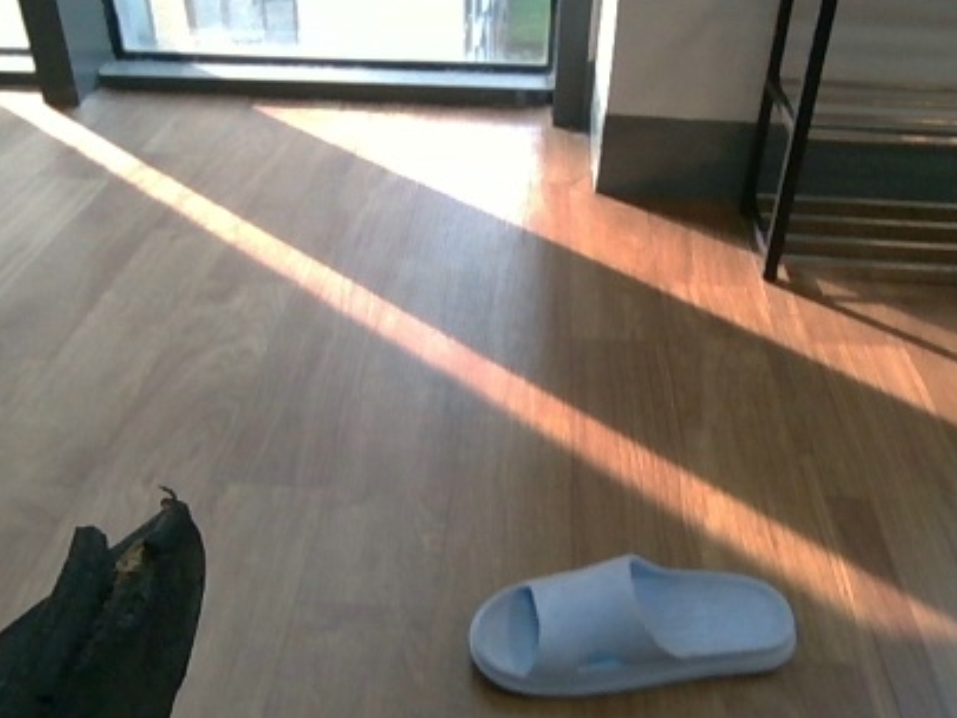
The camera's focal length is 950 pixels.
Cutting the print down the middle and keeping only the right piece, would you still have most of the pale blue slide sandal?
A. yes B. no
A
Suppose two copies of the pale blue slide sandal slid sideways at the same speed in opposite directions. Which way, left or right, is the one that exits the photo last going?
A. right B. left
B
